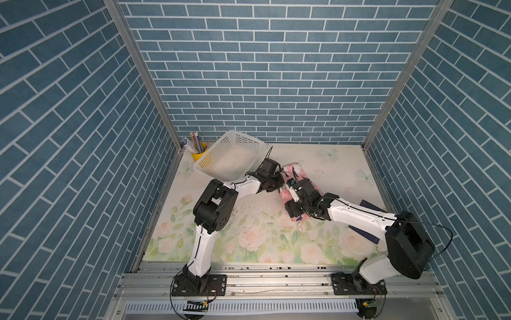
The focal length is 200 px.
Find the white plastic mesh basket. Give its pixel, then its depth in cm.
(235, 157), 116.8 cm
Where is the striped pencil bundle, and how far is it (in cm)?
(200, 147), 107.0 cm
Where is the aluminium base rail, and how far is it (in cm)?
(305, 282), 76.6 cm
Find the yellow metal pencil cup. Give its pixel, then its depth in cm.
(196, 157), 105.9 cm
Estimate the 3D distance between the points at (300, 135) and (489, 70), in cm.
78.0
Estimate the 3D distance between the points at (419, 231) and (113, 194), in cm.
96.1
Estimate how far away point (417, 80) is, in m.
0.860
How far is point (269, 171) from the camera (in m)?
0.810
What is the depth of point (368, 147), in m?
1.251
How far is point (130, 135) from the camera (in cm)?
81.5
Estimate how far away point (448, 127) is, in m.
0.712
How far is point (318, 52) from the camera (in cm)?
84.3
